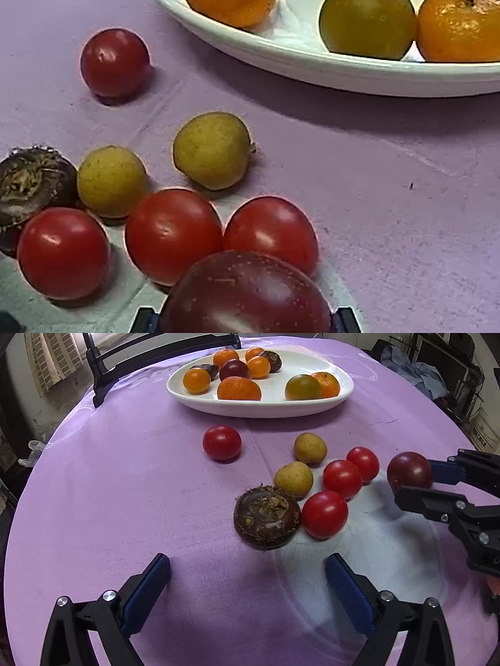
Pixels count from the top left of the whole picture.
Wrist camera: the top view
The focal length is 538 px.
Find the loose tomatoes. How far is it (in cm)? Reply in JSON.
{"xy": [173, 234], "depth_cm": 15.3}
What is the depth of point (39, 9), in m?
0.293
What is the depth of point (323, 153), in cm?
19.7
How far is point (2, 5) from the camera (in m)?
0.305
